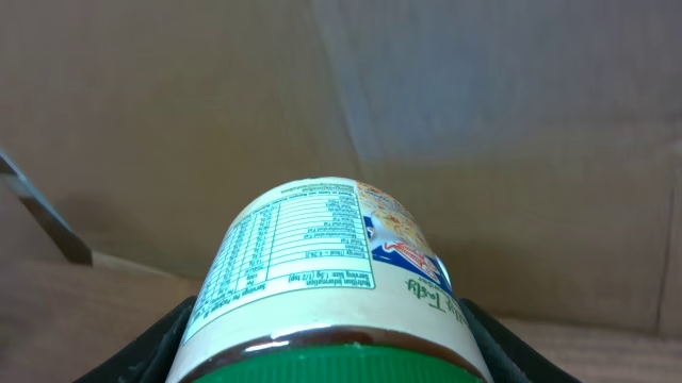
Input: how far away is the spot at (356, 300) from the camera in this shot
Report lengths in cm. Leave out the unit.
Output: 6.3
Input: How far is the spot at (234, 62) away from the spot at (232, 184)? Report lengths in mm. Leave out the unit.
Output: 101
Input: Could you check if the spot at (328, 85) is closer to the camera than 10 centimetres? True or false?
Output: false
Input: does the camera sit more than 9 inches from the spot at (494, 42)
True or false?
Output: false
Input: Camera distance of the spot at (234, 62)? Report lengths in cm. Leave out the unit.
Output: 21.3
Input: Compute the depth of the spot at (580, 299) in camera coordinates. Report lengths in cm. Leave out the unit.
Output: 19.5
